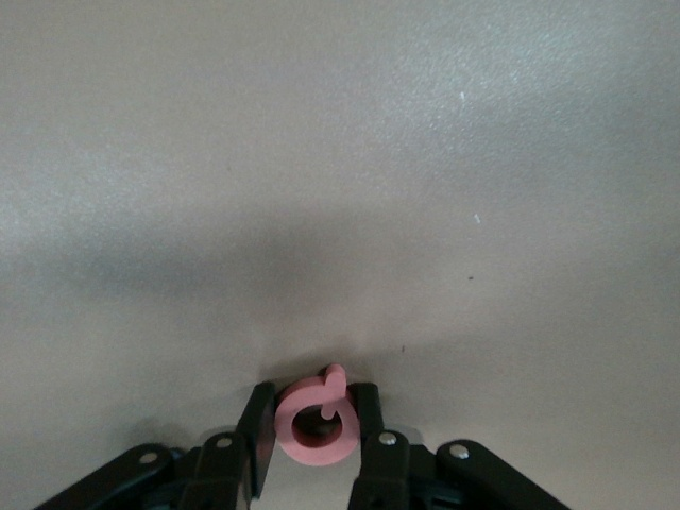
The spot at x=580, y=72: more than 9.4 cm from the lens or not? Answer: yes
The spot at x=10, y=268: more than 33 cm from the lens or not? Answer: no
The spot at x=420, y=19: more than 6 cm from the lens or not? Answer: yes
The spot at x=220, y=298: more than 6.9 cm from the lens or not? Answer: yes
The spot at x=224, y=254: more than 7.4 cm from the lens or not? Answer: yes
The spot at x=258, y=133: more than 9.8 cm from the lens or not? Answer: yes
